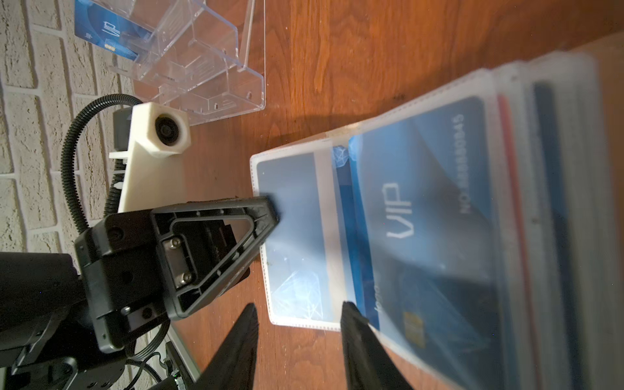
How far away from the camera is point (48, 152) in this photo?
461 millimetres

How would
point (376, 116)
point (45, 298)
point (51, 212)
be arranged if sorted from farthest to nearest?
point (51, 212) > point (45, 298) > point (376, 116)

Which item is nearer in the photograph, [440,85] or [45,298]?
[440,85]

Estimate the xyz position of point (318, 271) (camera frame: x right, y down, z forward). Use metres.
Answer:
(0.009, 0.039, 0.114)

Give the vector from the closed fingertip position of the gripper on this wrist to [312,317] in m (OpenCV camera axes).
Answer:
(0.005, 0.014, 0.026)

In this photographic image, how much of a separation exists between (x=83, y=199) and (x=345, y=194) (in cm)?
66.3

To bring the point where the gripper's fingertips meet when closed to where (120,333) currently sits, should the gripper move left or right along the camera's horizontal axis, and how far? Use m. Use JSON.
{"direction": "left", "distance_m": 0.106}

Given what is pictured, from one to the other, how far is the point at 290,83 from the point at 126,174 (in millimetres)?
132

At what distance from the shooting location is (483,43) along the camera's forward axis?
3.08 inches

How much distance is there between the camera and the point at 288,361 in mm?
181

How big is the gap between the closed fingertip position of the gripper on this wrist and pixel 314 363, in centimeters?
9.3

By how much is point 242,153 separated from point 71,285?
0.139 meters

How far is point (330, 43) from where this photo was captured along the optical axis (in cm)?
12.2

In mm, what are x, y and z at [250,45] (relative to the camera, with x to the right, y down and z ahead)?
(-40, -107, 172)

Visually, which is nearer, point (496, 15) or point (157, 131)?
point (496, 15)

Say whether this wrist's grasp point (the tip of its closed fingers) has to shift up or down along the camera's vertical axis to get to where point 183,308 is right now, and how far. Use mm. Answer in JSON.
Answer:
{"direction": "down", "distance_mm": 19}

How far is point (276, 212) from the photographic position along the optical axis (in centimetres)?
13.2

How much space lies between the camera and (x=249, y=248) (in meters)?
0.135

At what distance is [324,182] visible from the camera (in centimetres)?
10.7

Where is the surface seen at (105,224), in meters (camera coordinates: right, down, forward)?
(-0.115, 0.018, 0.129)

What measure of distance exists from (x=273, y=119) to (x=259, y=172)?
4.7 centimetres

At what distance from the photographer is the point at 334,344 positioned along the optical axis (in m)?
0.144

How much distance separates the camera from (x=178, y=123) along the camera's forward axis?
0.175 meters

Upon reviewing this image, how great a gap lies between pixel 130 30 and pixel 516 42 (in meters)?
0.275

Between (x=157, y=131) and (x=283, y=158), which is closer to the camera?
(x=283, y=158)

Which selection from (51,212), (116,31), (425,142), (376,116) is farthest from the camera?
(51,212)

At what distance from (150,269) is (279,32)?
0.555 feet
